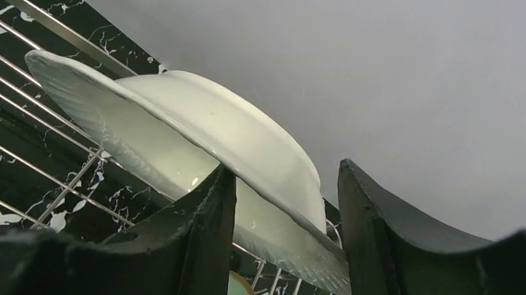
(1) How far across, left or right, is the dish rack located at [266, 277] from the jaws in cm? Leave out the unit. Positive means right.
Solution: -2.5
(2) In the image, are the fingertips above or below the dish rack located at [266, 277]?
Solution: above
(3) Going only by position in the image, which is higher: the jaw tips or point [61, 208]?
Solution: the jaw tips
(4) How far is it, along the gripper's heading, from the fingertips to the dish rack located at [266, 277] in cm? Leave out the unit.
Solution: 2.7
